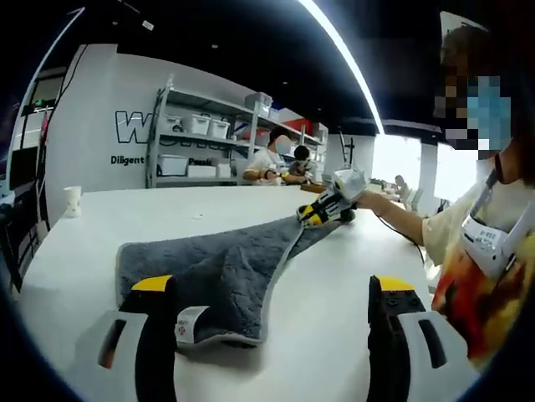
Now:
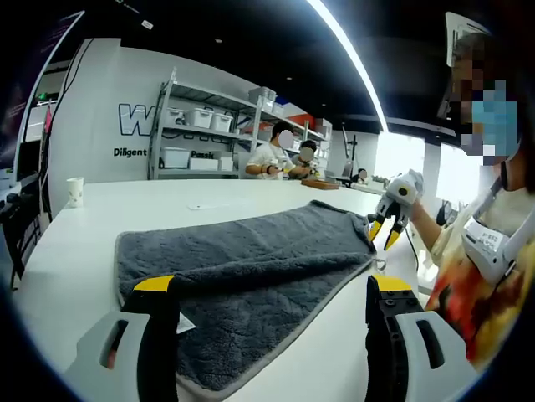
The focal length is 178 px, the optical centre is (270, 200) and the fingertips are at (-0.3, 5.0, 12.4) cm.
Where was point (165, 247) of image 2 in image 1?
[170, 259]
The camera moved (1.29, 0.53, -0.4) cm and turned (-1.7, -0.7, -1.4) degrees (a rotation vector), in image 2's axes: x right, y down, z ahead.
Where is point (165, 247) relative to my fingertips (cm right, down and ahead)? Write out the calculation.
Same point in image 1: (170, 259)
Lens distortion: too large to triangulate
Depth ≈ 25.7 cm
Right of the camera ≈ -17.9 cm
Down from the camera ≈ 7.9 cm
From the fingertips = (right, down, depth) - fingertips = (-17.9, 7.9, 25.7) - (-0.3, 5.0, 12.4) = (-17.6, 2.9, 13.3) cm
Between the fingers? no
